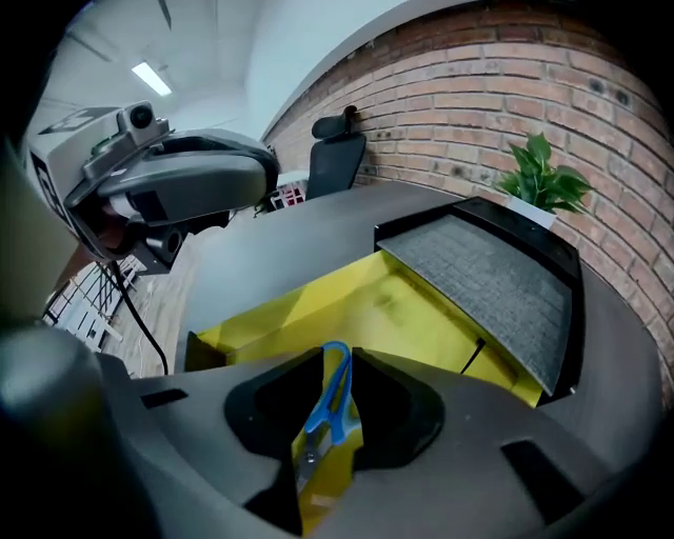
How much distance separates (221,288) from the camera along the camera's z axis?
0.244 metres

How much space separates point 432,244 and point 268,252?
0.290 m

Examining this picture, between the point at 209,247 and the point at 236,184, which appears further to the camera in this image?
the point at 209,247

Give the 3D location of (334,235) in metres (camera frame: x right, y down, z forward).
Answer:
(-0.004, -0.073, 0.324)

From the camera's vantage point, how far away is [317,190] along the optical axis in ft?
3.051

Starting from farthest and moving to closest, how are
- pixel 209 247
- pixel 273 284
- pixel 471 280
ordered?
pixel 209 247
pixel 273 284
pixel 471 280

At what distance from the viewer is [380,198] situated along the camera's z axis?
0.477 metres

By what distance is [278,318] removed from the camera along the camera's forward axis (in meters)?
0.160

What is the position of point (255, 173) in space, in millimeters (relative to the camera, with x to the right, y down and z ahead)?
(-39, -47, 64)

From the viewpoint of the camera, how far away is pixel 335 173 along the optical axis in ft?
2.543

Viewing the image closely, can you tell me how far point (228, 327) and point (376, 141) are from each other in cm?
90.9

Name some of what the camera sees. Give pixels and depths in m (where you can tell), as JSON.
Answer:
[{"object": "black office chair", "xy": [337, 159], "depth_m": 0.746}, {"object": "scissors", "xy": [329, 401]}, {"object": "lid", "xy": [495, 279]}, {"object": "potted plant", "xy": [542, 174]}, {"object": "yellow box floor", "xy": [358, 306]}]

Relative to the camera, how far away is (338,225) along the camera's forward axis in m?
0.356

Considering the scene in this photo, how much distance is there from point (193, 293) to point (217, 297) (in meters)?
0.079

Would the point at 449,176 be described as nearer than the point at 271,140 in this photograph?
Yes

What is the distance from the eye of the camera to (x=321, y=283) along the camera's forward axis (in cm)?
16.5

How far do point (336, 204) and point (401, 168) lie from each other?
40.5 centimetres

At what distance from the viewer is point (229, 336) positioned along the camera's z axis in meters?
0.140
